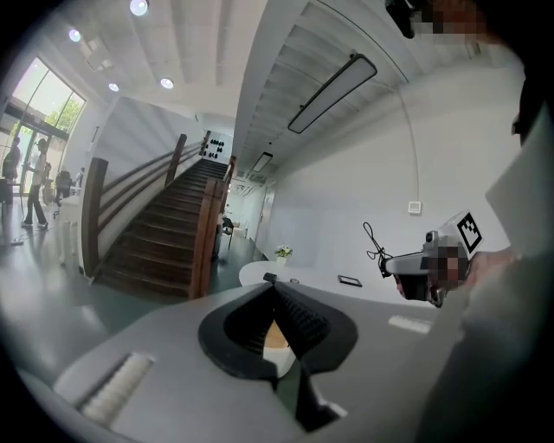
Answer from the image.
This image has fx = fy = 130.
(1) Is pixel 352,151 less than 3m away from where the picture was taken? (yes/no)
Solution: Yes
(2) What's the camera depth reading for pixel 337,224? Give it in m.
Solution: Around 1.37m
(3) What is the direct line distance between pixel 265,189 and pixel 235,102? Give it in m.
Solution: Around 3.37m
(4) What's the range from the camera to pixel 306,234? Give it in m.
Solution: Around 1.86m
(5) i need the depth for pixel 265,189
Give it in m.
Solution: Around 4.48m
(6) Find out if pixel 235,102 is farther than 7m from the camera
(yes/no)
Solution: No
